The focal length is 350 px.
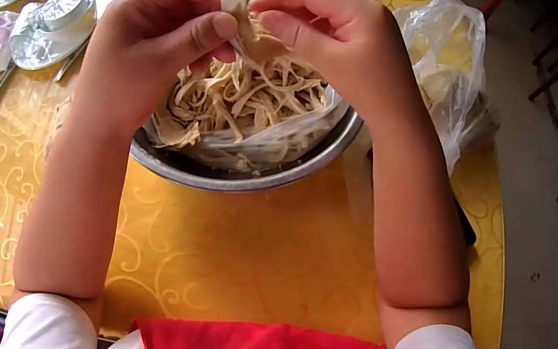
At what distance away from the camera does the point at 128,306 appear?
0.33 m

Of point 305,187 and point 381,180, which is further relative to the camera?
point 305,187

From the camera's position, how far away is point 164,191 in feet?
1.26

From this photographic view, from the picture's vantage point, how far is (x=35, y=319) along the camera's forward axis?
0.681ft

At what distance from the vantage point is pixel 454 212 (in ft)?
0.89

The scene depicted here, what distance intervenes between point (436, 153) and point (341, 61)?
10.4 centimetres

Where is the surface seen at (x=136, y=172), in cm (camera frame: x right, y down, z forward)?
(-16.8, -0.6, 39.3)

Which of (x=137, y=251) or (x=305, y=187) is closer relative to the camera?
(x=137, y=251)

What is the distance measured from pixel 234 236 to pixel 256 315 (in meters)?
0.09

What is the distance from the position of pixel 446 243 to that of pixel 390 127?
0.12m

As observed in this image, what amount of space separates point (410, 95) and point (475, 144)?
25.6 cm

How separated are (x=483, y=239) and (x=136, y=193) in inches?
17.36

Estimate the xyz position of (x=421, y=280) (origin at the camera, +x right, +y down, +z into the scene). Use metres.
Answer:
(0.131, 0.091, 0.288)

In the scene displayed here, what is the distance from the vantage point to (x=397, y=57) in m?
0.20

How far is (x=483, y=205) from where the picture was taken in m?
0.41

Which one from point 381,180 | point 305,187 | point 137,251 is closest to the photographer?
point 381,180

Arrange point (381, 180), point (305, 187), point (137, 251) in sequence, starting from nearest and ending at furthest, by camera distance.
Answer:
point (381, 180)
point (137, 251)
point (305, 187)

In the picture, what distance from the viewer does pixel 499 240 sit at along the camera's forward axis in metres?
0.41

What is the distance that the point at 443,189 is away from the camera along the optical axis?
0.837 ft

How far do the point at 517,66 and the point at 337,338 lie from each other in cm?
175.1

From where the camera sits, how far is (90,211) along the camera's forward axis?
0.23 m

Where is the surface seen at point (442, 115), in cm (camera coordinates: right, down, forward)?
(20.9, -8.1, 41.1)
